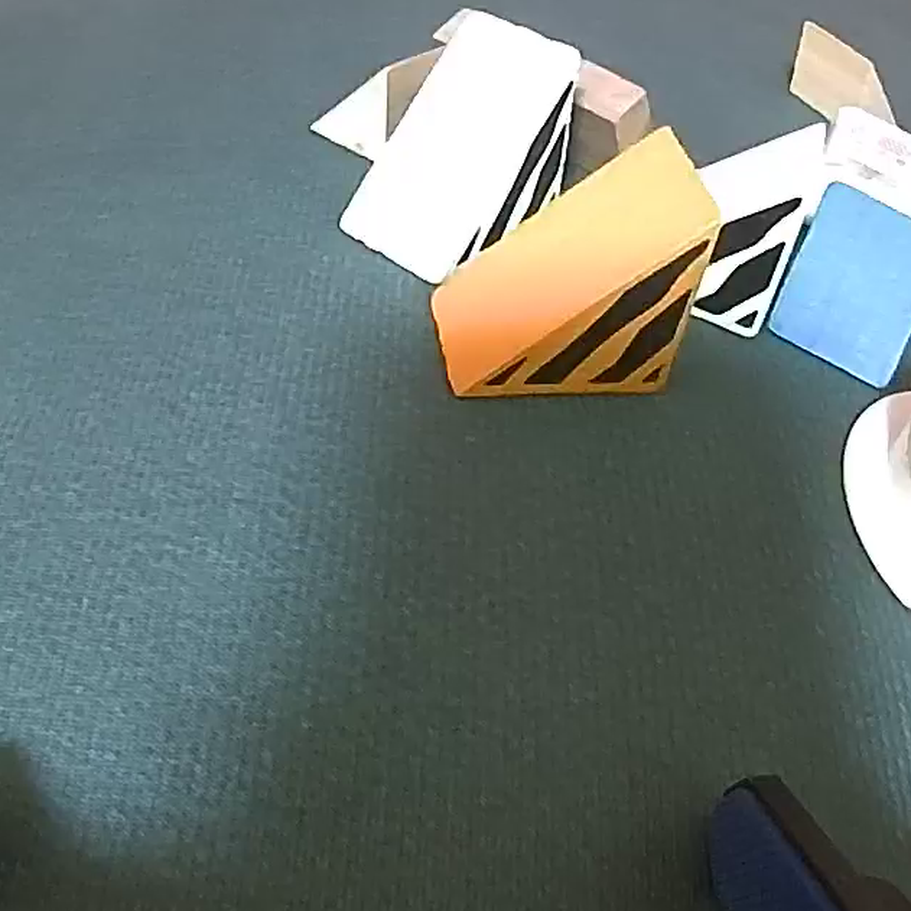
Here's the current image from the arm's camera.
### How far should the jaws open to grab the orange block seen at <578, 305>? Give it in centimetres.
I'd put it at 3.9 centimetres.

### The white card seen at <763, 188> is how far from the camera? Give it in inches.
Roughly 5.8 inches from the viewpoint.

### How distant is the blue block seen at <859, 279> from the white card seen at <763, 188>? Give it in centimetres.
About 3.2 centimetres, straight-line.

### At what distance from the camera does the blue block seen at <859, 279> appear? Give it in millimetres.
That's 159 millimetres.

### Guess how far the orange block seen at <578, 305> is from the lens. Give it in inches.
Somewhere near 5.6 inches.

